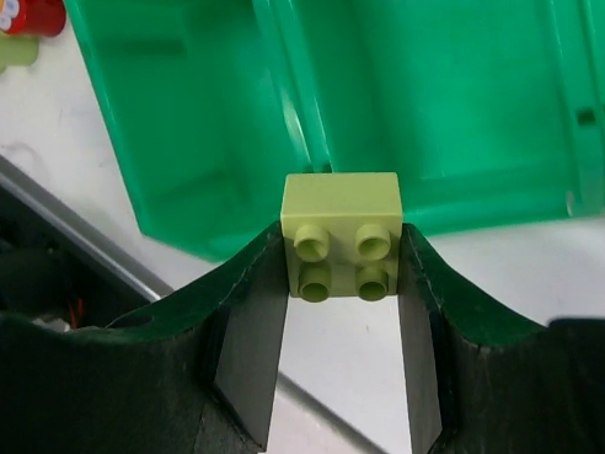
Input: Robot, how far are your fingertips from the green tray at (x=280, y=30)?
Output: 11.1 centimetres.
